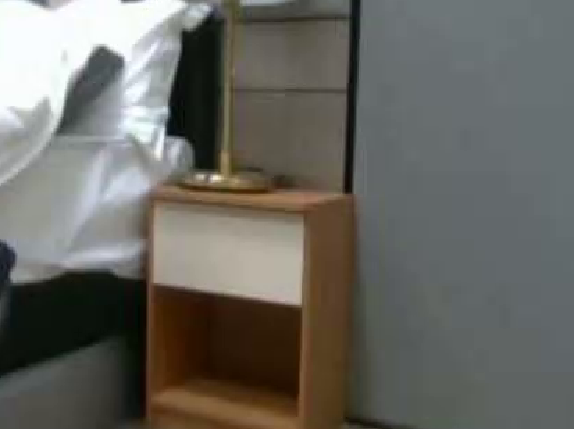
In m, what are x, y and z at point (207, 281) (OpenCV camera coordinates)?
(-0.165, 0.107, 1.413)

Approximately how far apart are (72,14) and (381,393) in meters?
1.04

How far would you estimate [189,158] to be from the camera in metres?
1.64

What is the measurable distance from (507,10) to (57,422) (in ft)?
3.59

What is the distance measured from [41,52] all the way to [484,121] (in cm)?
89.4

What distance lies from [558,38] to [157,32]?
85.6 centimetres

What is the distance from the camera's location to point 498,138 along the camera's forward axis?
1448 millimetres

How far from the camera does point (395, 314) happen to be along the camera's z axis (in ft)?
5.12

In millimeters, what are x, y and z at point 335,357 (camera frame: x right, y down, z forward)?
(110, 245, 1526)

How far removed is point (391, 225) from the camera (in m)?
1.55

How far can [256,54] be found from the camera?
1658 millimetres

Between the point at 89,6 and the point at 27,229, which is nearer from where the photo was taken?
the point at 27,229

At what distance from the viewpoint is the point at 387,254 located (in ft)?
5.12

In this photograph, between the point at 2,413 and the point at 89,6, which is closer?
the point at 2,413

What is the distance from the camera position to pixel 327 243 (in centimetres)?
141.8

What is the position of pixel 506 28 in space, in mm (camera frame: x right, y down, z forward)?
(444, -279, 1430)

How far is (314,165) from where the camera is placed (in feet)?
5.30

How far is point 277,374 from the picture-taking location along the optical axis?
1.59m

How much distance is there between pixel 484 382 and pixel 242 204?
23.92 inches

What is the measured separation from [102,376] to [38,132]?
1.457 ft
